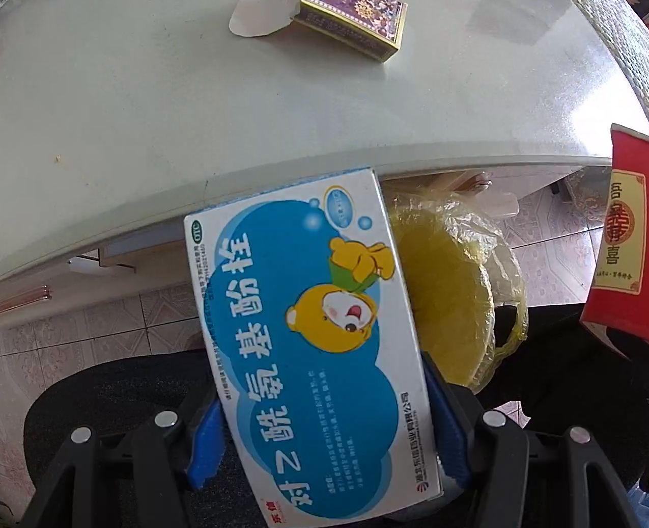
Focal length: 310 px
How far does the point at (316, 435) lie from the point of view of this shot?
3.4 inches.
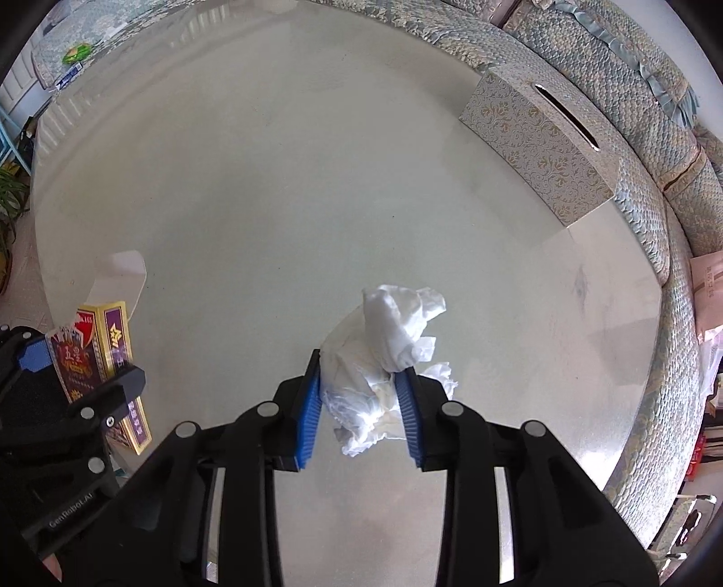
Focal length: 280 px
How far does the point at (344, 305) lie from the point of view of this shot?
8.1 inches.
